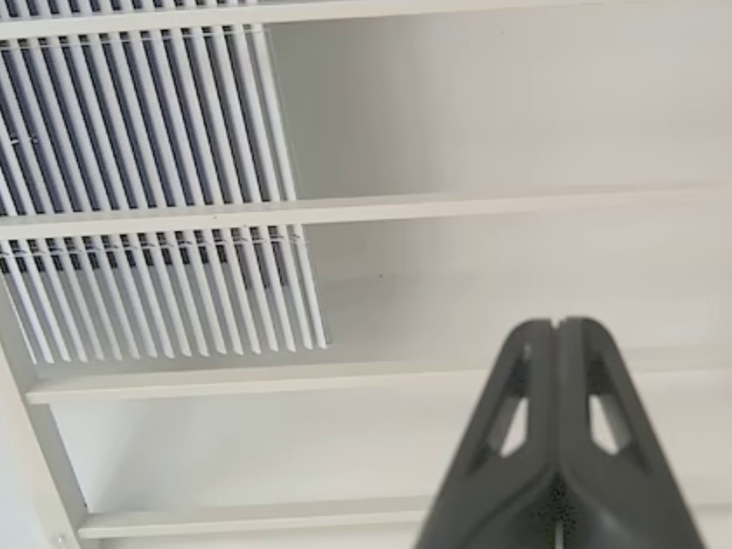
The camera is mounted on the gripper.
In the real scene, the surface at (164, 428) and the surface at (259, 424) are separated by 4.8 in, point to point.
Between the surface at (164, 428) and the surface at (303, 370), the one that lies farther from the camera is the surface at (164, 428).
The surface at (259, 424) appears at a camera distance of 44.0 in.
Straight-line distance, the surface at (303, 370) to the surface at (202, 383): 4.4 in.
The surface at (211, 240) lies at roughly 38.5 in from the camera.
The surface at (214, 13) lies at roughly 31.8 in from the camera.
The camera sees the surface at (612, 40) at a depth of 37.9 in.
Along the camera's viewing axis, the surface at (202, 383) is 37.9 in out.
